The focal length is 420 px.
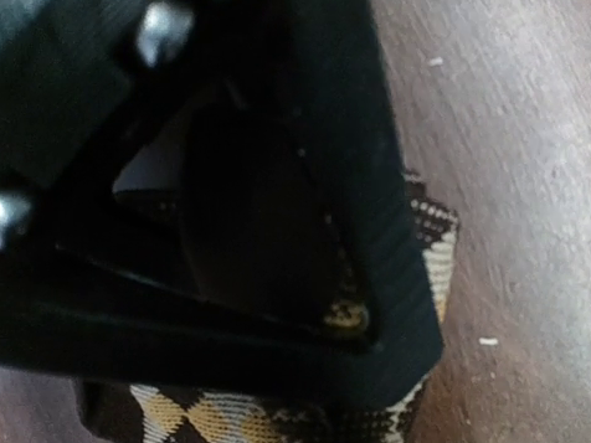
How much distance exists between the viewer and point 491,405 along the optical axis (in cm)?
8.5

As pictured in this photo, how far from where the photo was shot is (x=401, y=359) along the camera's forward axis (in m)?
0.06

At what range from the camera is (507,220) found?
3.27 inches

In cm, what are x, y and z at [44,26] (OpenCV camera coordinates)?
(-2.1, -1.6, 2.8)

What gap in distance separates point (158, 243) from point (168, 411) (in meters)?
0.05

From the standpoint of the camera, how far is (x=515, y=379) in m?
0.08

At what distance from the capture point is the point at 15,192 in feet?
0.11

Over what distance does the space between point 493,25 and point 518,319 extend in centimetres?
6.8

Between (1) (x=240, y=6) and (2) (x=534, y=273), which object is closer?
(1) (x=240, y=6)

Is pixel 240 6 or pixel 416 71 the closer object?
pixel 240 6

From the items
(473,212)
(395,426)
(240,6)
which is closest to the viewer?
(240,6)

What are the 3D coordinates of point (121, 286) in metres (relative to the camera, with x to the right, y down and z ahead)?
(-0.020, 0.007, 0.044)

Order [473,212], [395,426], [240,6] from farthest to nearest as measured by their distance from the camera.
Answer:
[473,212] → [395,426] → [240,6]

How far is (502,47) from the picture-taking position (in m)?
0.08

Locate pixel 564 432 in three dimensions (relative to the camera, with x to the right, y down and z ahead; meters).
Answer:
(0.065, 0.052, 0.079)

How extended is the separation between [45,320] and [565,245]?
9.4cm

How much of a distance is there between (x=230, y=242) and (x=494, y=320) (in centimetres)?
6.2

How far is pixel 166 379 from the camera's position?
0.05 meters

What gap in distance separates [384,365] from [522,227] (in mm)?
46

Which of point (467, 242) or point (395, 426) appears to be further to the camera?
point (467, 242)

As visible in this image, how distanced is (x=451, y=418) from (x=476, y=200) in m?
0.05

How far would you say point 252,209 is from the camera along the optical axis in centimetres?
6.1

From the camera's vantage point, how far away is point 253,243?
61mm
